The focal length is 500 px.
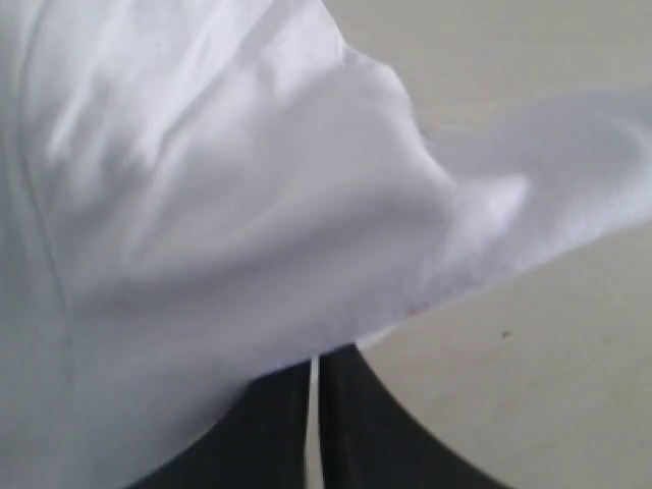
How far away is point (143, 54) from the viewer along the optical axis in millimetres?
150

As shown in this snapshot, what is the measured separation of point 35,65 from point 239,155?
2.43 inches

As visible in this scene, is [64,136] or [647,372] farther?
[647,372]

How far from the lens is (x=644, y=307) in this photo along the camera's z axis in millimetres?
179

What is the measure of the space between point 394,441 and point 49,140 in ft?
0.418

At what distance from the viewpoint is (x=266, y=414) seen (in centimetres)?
7.7

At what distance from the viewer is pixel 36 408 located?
0.146 metres

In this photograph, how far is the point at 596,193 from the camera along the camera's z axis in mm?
167

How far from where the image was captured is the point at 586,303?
0.573ft

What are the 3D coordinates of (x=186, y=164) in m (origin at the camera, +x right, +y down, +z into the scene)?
(-0.042, -0.017, 0.152)

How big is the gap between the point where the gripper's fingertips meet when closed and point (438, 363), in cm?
6.1

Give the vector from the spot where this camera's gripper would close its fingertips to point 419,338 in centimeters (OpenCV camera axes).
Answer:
(3.1, 0.6, 4.4)

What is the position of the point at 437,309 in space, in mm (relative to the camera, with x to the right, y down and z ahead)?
(37, 29, 166)

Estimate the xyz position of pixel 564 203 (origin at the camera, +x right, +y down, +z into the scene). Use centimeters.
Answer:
(7.9, -0.6, 16.6)

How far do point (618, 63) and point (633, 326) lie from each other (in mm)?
92

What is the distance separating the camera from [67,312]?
14.7cm

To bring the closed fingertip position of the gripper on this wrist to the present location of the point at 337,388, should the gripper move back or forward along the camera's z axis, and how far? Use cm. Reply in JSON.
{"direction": "back", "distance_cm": 3.3}

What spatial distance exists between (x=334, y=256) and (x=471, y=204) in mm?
47

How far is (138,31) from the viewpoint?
150mm

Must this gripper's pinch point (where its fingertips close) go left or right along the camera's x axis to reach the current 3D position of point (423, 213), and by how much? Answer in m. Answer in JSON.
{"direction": "right", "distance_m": 0.032}

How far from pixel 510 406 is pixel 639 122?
10.6 cm

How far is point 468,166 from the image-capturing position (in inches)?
6.46

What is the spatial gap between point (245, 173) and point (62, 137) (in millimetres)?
52
